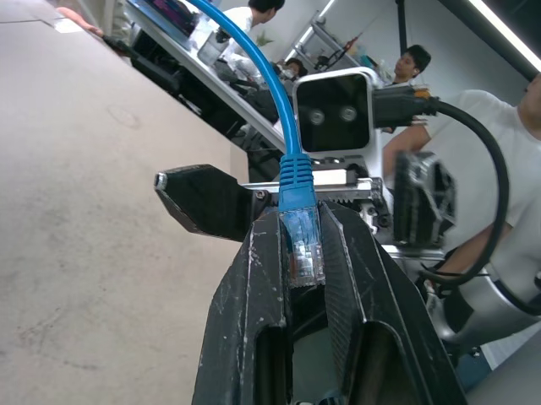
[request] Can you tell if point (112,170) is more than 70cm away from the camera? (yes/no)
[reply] No.
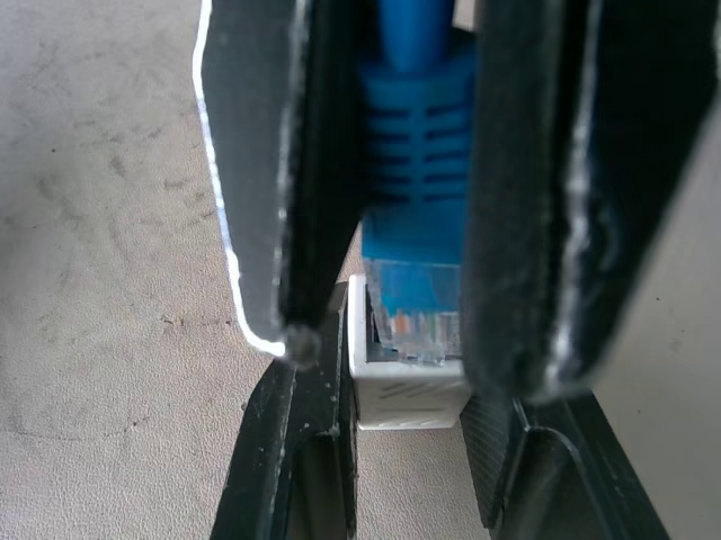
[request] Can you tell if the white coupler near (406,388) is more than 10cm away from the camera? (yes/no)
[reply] No.
